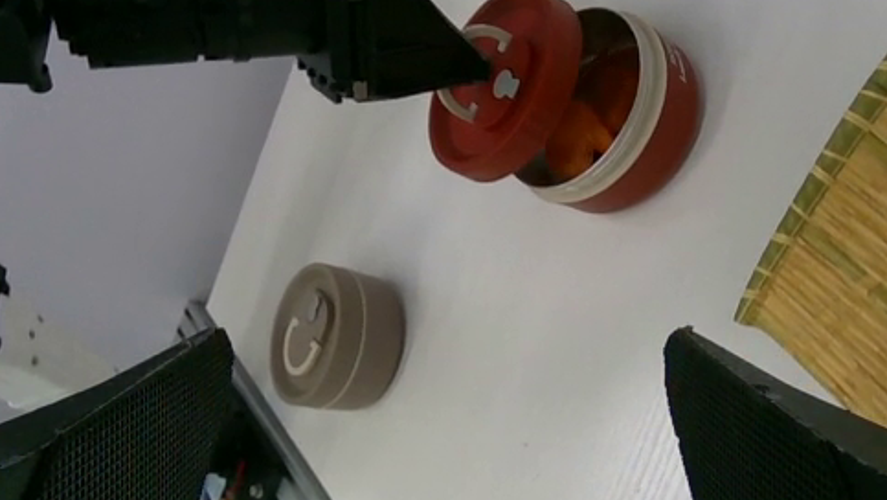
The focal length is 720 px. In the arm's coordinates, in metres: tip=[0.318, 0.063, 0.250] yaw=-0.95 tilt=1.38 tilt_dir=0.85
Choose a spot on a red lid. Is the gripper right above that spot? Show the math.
Red lid: at (487, 127)
Spot straight below the gripper: (882, 444)
Gap right in the image ≈ -0.135 m
Gap up in the image ≈ 0.175 m
Image right, in the arm's axes = (cos(yaw), sin(yaw)) = (cos(-0.95), sin(-0.95)) = (0.582, -0.813)
Image up, in the arm's axes = (-sin(yaw), cos(yaw)) = (0.813, 0.582)
Move = gap right · image right + gap up · image up = -0.135 · (0.582, -0.813) + 0.175 · (0.813, 0.582) = (0.064, 0.212) m
Goal = tip + move = (0.318, 0.063) + (0.064, 0.212) = (0.382, 0.275) m
Length of the move = √(0.064² + 0.212²) = 0.221 m
Lined up (within 0.02 m)? 0.221 ≥ 0.02, so no
